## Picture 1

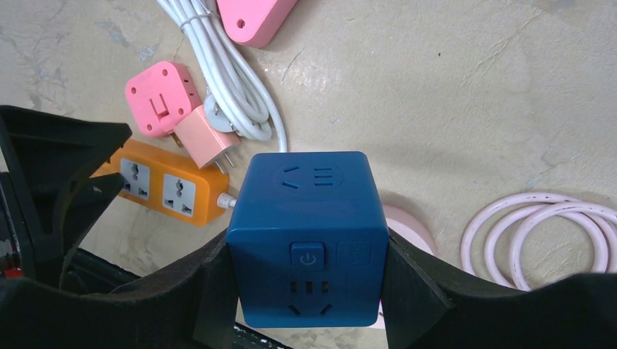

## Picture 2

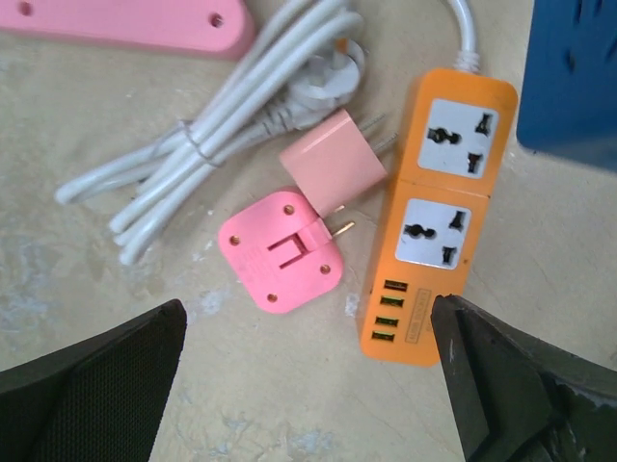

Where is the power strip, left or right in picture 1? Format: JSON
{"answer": "left"}
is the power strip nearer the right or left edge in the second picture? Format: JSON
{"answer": "right"}
